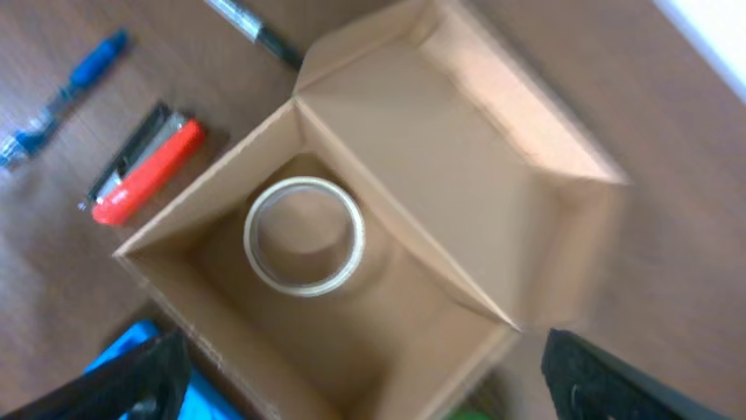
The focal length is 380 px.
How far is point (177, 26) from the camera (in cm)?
31.8
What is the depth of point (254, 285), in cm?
30.6
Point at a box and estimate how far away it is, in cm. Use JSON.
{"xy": [417, 120], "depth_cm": 24.9}
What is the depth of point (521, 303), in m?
0.221
